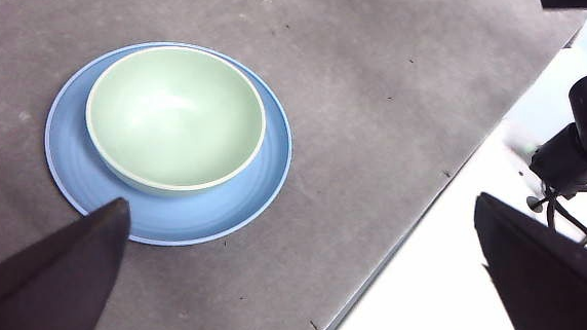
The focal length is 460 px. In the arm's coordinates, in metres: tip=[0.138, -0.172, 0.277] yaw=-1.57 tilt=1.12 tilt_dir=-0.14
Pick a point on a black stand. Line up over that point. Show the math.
Black stand: at (585, 146)
Spot straight below the gripper: below the picture
Gap right in the picture ≈ 0.343 m
Gap up in the picture ≈ 0.217 m
Picture right, in the arm's axes = (cos(yaw), sin(yaw)) = (cos(-1.57), sin(-1.57)) = (0.001, -1.000)
Picture up, in the arm's axes = (-sin(yaw), cos(yaw)) = (1.000, 0.001)
Move = gap right × picture right + gap up × picture up = 0.343 × (0.001, -1.000) + 0.217 × (1.000, 0.001) = (0.217, -0.343) m
New position = tip + move = (0.138, -0.172) + (0.217, -0.343) = (0.355, -0.515) m
Length of the move = √(0.217² + (-0.343)²) = 0.406 m
Lined up already (within 0.02 m)? 0.406 ≥ 0.02, so no
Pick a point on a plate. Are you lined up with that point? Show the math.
Plate: at (265, 179)
Spot straight below the gripper: below the picture
Gap right in the picture ≈ 0.033 m
Gap up in the picture ≈ 0.164 m
Picture right, in the arm's axes = (cos(yaw), sin(yaw)) = (cos(-1.57), sin(-1.57)) = (0.001, -1.000)
Picture up, in the arm's axes = (-sin(yaw), cos(yaw)) = (1.000, 0.001)
Move = gap right × picture right + gap up × picture up = 0.033 × (0.001, -1.000) + 0.164 × (1.000, 0.001) = (0.164, -0.033) m
New position = tip + move = (0.138, -0.172) + (0.164, -0.033) = (0.302, -0.205) m
Length of the move = √(0.164² + (-0.033)²) = 0.167 m
Lined up (within 0.02 m)? 0.167 ≥ 0.02, so no
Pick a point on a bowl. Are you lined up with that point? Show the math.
Bowl: at (174, 113)
Spot straight below the gripper: below the picture
Gap right in the picture ≈ -0.056 m
Gap up in the picture ≈ 0.220 m
Picture right, in the arm's axes = (cos(yaw), sin(yaw)) = (cos(-1.57), sin(-1.57)) = (0.001, -1.000)
Picture up, in the arm's axes = (-sin(yaw), cos(yaw)) = (1.000, 0.001)
Move = gap right × picture right + gap up × picture up = -0.056 × (0.001, -1.000) + 0.220 × (1.000, 0.001) = (0.220, 0.056) m
New position = tip + move = (0.138, -0.172) + (0.220, 0.056) = (0.358, -0.116) m
Length of the move = √(0.220² + 0.056²) = 0.227 m
Lined up (within 0.02 m)? 0.227 ≥ 0.02, so no
